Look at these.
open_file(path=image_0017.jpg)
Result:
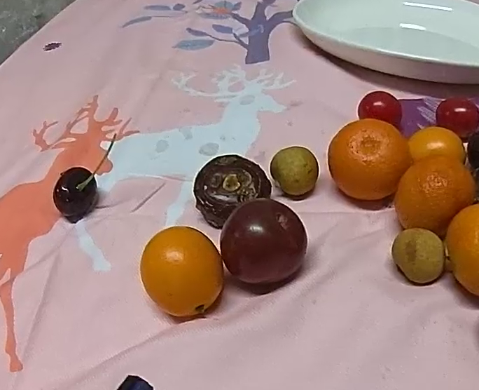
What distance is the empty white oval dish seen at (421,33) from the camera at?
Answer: about 42.2 cm
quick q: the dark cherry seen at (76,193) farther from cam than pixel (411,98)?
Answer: no
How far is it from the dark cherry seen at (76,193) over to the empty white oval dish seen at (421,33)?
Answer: about 38.1 cm
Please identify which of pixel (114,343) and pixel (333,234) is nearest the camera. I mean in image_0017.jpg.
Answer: pixel (114,343)
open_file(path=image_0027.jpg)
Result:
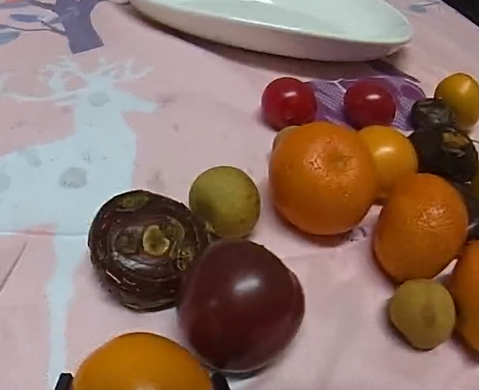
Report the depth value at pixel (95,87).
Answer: about 23.3 cm
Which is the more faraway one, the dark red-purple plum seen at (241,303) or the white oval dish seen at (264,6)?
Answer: the white oval dish
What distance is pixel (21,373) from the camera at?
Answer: about 10.8 cm
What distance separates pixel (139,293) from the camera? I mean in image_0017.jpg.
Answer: about 20.3 cm
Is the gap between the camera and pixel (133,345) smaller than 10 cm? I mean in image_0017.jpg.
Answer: no
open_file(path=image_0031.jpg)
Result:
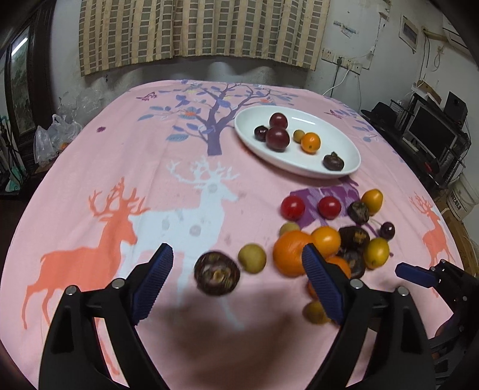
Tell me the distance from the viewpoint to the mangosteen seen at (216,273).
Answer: about 14.9 cm
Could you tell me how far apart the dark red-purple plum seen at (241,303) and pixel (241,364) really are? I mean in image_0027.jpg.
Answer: about 2.0 cm
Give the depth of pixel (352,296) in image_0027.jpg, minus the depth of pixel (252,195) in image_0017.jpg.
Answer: -7.4 cm
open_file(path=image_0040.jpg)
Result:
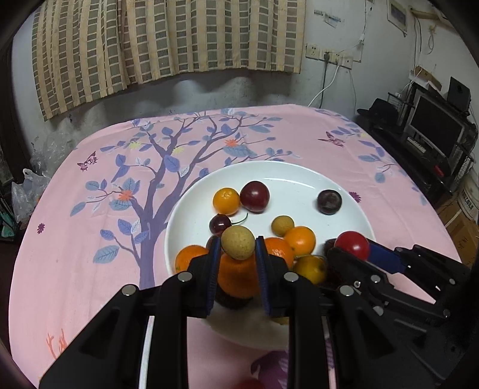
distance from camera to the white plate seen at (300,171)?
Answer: about 27.7 cm
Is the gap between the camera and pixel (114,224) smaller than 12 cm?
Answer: no
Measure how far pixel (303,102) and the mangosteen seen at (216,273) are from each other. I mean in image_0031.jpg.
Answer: about 61.5 cm
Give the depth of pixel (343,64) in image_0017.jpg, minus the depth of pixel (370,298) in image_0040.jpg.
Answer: 28.8 cm
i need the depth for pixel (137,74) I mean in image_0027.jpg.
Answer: about 24.7 cm
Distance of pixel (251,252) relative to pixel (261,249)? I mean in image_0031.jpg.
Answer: about 1.0 cm
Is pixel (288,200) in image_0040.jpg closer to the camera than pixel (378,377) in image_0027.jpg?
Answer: no
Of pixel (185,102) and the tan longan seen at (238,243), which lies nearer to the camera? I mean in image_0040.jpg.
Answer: the tan longan seen at (238,243)
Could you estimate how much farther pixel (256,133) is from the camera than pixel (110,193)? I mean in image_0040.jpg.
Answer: about 12.7 cm
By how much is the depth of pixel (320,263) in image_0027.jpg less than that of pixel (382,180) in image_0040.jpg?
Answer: 13.7 cm
